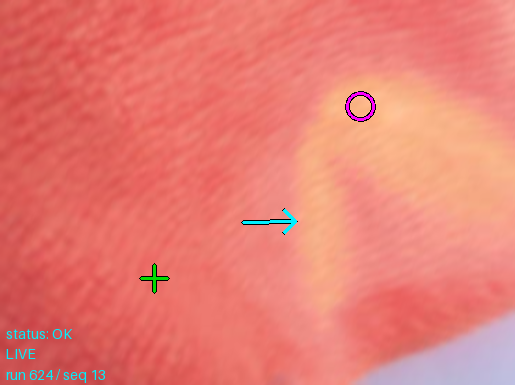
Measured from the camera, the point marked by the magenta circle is 4.8 inches away.
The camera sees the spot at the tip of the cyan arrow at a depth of 4.6 inches.
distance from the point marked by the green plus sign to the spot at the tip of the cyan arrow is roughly 1.3 inches
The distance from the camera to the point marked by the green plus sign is 3.6 inches.
